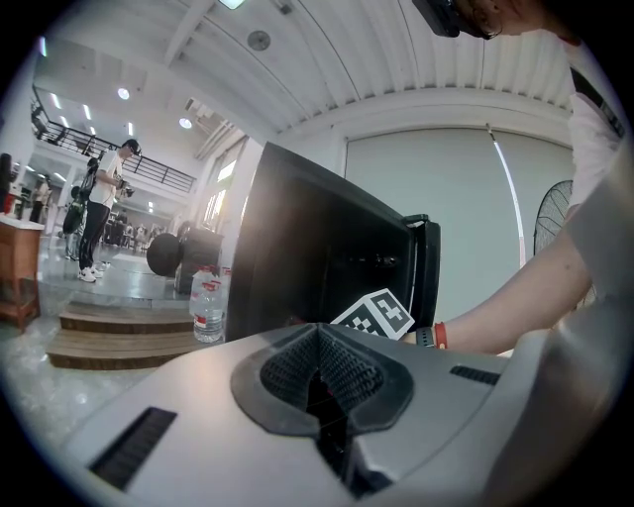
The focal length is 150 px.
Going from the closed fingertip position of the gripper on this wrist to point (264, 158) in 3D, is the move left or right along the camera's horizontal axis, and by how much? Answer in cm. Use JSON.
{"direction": "left", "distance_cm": 7.1}

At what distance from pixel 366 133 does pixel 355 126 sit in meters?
0.168

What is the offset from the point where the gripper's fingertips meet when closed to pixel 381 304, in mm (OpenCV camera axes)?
(72, 11, 60)

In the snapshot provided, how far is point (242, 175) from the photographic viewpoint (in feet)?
8.736

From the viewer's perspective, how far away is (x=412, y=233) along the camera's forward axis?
34.0 cm

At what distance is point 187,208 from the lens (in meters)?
4.730

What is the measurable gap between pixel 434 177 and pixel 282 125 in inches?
90.29

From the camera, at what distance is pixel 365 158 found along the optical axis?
161.5 centimetres

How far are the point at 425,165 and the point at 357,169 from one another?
0.772 metres

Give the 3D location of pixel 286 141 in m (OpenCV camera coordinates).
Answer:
(-0.478, -1.763, 2.044)

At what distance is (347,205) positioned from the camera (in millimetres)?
240

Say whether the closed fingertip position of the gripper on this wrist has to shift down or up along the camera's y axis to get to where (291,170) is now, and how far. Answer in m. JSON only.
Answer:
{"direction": "up", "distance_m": 0.159}

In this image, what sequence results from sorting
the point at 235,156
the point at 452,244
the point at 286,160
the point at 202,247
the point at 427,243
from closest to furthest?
the point at 286,160 → the point at 427,243 → the point at 452,244 → the point at 202,247 → the point at 235,156

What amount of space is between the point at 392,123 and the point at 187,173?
7.273 m

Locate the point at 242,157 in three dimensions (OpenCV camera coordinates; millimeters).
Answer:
(-1689, -2132, 2869)

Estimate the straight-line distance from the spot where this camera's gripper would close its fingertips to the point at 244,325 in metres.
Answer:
0.102

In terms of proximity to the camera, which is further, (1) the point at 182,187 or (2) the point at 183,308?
(1) the point at 182,187

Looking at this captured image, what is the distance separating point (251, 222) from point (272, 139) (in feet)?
8.998

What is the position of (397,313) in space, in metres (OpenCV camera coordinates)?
(0.103, 0.079, 0.171)

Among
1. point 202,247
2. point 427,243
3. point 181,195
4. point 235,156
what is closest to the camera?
point 427,243

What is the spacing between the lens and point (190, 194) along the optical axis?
478.9 cm

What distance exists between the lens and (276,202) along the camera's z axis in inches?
6.78

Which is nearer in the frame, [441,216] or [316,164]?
[316,164]

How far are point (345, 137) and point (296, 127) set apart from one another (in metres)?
0.802

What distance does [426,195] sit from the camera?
1.227 metres

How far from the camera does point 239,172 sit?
9.048ft

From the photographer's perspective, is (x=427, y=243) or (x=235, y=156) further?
(x=235, y=156)
